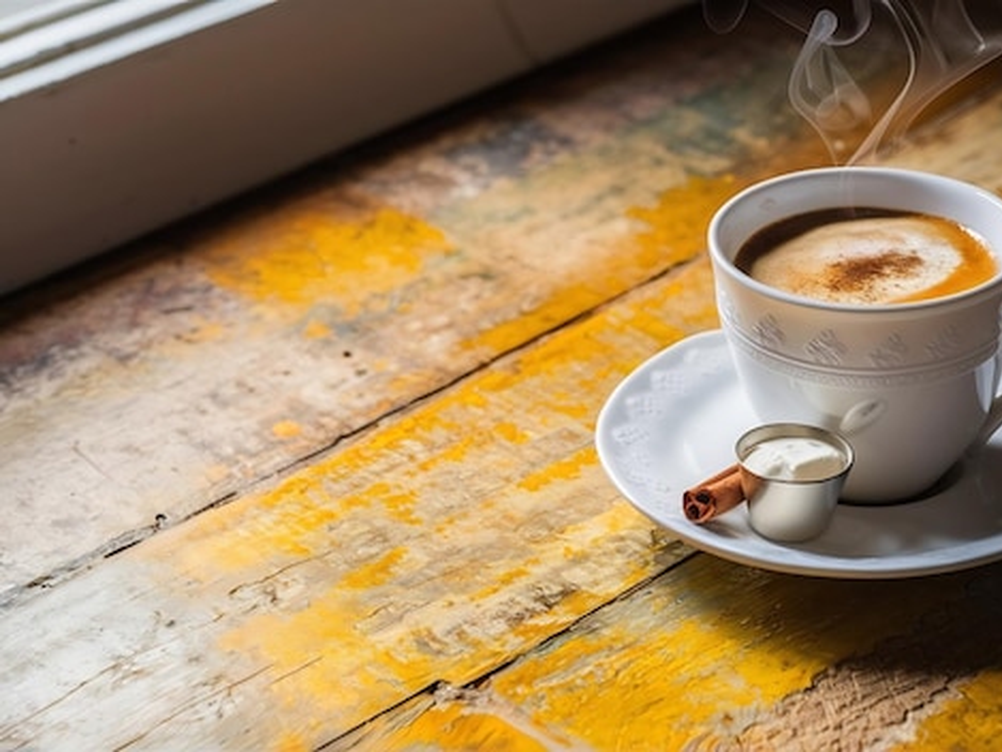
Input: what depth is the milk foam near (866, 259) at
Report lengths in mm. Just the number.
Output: 699
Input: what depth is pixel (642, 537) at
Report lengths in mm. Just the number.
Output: 698
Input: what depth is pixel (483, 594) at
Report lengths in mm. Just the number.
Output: 678
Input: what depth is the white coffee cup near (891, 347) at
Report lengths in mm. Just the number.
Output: 651
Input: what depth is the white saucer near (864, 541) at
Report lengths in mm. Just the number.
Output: 662
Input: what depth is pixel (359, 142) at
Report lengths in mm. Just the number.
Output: 945
